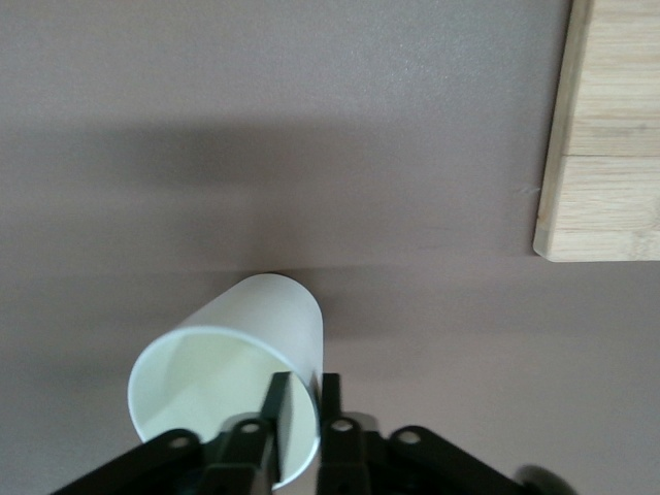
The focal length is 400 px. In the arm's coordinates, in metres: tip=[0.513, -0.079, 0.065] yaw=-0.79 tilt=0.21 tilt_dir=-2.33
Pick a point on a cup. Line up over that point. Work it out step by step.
Cup: pixel (202, 375)
Going straight down, the gripper lands at: (305, 394)
Error right in the image ≈ -0.048 m
Error up in the image ≈ -0.003 m
Image right, in the arm's axes = (cos(yaw), sin(yaw)) = (cos(-0.79), sin(-0.79)) = (0.704, -0.710)
Image up, in the arm's axes = (-sin(yaw), cos(yaw)) = (0.710, 0.704)
Move = error right × image right + error up × image up = -0.048 × (0.704, -0.710) + (-0.003) × (0.710, 0.704) = (-0.036, 0.032) m
New position = tip + move = (0.513, -0.079) + (-0.036, 0.032) = (0.477, -0.047) m
Distance to move = √((-0.036)² + 0.032²) = 0.048 m
Lined up before the move (within 0.02 m)? 0.048 ≥ 0.02, so no
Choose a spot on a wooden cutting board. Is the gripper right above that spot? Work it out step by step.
Wooden cutting board: pixel (599, 210)
Going straight down, the gripper lands at: (305, 394)
Error right in the image ≈ 0.147 m
Error up in the image ≈ 0.061 m
Image right, in the arm's axes = (cos(yaw), sin(yaw)) = (cos(-0.79), sin(-0.79)) = (0.704, -0.710)
Image up, in the arm's axes = (-sin(yaw), cos(yaw)) = (0.710, 0.704)
Move = error right × image right + error up × image up = 0.147 × (0.704, -0.710) + 0.061 × (0.710, 0.704) = (0.147, -0.061) m
New position = tip + move = (0.513, -0.079) + (0.147, -0.061) = (0.660, -0.140) m
Distance to move = √(0.147² + (-0.061)²) = 0.159 m
Lined up (within 0.02 m)? 0.159 ≥ 0.02, so no
